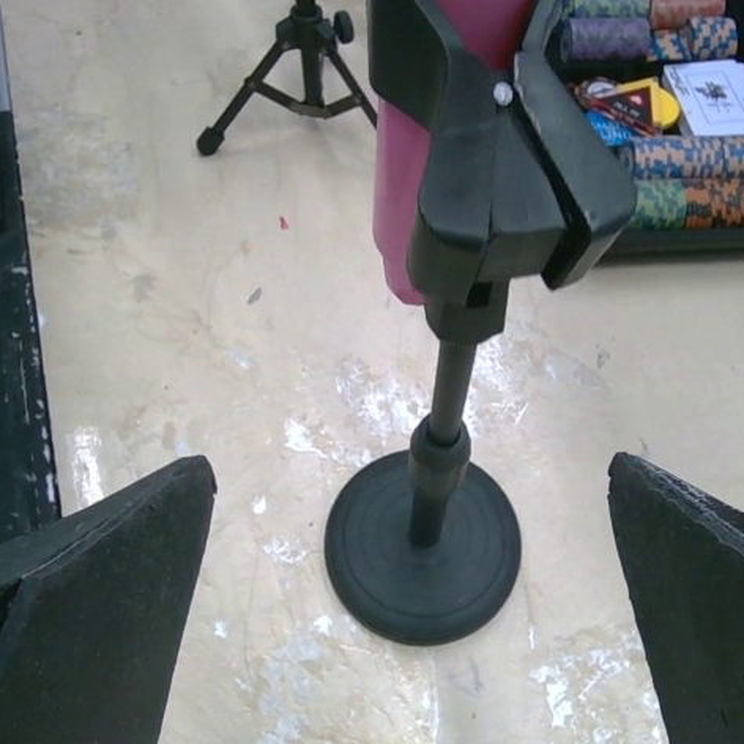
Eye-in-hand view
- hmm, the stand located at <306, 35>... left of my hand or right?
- The stand located at <306, 35>? left.
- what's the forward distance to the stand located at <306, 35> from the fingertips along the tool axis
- 16.8 inches along the approach axis.
